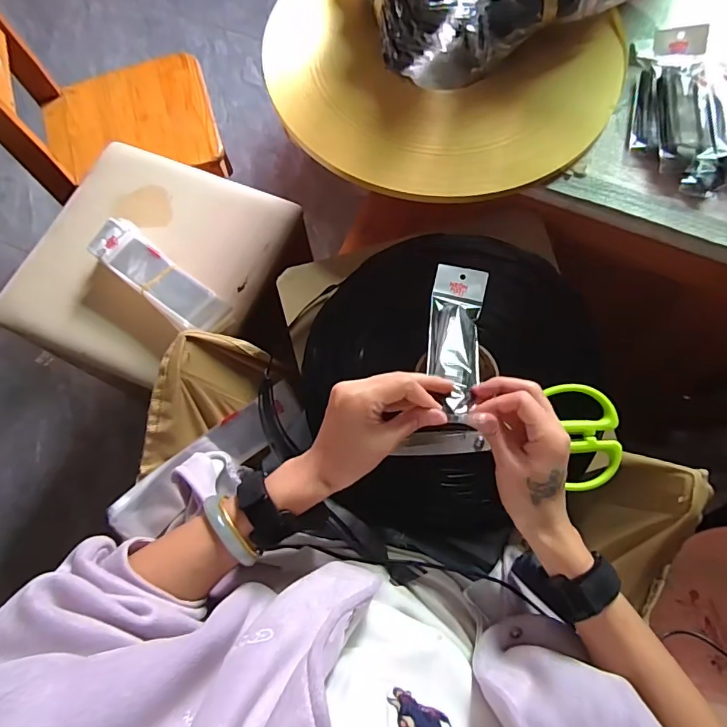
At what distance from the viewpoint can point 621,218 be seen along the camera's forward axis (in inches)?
18.01

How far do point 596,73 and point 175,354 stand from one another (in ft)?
1.722

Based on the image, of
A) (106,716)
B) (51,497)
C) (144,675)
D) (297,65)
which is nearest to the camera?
(106,716)

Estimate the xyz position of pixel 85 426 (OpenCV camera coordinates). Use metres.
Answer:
(-0.567, 0.133, 0.964)

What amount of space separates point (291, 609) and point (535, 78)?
1.807 feet

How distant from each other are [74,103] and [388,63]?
0.708 m

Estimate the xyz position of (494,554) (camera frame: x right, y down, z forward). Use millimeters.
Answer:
(125, 183, 426)

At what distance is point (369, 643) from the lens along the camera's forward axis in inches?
13.18

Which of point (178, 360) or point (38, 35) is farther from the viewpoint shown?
point (38, 35)

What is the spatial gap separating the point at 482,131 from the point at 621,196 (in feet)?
0.502

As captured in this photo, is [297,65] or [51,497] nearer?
[297,65]

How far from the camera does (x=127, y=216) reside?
68.8cm

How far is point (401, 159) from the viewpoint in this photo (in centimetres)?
46.7

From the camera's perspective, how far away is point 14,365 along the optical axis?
3.252ft

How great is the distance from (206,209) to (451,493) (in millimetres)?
545

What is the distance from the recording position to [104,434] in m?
0.979

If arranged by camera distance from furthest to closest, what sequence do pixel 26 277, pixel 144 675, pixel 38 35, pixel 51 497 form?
pixel 38 35 > pixel 51 497 > pixel 26 277 > pixel 144 675

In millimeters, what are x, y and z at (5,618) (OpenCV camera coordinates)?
(-204, 146, 264)

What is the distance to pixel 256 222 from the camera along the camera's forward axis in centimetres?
69.5

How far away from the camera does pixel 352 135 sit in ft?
1.592

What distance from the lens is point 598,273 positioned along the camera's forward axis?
595mm

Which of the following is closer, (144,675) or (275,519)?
(144,675)
